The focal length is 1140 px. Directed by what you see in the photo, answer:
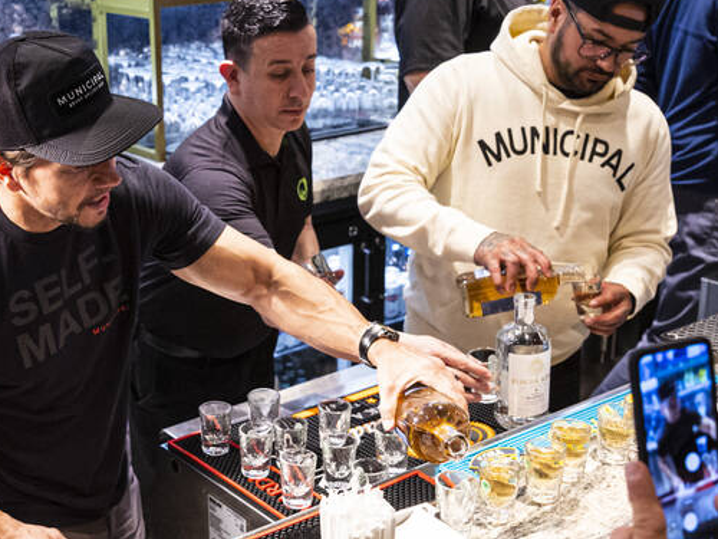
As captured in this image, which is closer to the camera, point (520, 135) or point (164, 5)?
point (520, 135)

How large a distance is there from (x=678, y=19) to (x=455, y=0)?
0.79 meters

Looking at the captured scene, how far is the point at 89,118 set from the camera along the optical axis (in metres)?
1.86

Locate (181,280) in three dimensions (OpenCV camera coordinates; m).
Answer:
(-0.43, 0.03, 2.76)

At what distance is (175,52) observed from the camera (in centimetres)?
448

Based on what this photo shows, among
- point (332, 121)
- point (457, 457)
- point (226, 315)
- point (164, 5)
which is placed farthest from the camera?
point (332, 121)

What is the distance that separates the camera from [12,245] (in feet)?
6.25

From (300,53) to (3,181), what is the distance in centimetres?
110

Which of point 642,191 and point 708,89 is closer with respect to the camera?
point 642,191

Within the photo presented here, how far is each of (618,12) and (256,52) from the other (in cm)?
84

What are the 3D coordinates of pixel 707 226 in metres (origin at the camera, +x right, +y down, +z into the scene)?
(1.22, -0.15, 4.25)

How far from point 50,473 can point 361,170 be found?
2.10 m

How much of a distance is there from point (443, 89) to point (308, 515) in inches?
58.3

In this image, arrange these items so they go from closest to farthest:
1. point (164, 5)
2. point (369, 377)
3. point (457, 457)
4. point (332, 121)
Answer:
point (457, 457) → point (369, 377) → point (164, 5) → point (332, 121)

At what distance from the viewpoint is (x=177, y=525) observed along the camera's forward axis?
6.97 ft

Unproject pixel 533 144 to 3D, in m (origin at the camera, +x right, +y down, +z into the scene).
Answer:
(0.41, -0.30, 2.81)

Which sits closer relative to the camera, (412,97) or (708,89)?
(412,97)

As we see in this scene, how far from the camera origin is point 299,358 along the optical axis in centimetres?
433

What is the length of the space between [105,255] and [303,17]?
1.03 m

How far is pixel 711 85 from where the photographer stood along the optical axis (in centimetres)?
409

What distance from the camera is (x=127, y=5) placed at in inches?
154

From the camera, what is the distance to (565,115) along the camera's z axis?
281 cm

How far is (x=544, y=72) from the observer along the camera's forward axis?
9.28ft
